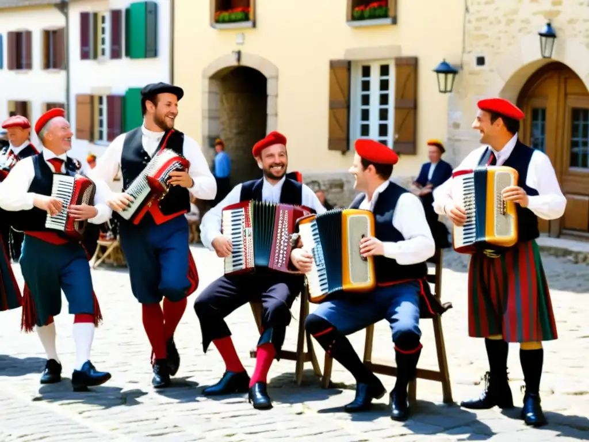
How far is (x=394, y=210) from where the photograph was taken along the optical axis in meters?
5.89

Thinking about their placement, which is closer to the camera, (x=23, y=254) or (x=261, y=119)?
(x=23, y=254)

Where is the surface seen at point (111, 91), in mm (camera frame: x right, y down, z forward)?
(-3924, -2775, 24047)

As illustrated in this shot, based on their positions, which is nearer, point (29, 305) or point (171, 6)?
point (29, 305)

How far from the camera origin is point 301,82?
1888cm

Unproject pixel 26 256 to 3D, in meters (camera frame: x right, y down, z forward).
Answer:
(-1.57, 0.21, 6.53)

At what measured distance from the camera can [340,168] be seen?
59.2 feet

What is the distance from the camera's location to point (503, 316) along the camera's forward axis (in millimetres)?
5801

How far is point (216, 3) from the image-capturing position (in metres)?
20.6

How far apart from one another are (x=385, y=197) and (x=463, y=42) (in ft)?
33.6

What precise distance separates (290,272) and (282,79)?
1321 cm

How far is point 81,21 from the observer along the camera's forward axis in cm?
2488

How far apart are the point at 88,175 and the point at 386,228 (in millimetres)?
1901

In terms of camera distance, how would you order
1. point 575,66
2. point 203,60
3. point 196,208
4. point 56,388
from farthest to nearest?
1. point 203,60
2. point 196,208
3. point 575,66
4. point 56,388

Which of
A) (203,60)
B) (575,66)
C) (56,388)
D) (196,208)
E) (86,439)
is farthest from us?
(203,60)

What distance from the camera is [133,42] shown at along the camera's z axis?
22.9 metres

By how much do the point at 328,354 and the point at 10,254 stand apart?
11.2ft

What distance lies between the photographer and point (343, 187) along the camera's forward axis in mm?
14672

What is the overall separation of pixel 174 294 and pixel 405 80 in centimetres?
1088

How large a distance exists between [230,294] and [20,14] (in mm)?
22838

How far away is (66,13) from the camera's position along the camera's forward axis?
83.8 ft

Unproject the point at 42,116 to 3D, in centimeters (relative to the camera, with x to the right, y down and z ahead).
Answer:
(-148, -61, 658)

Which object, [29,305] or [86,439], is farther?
[29,305]
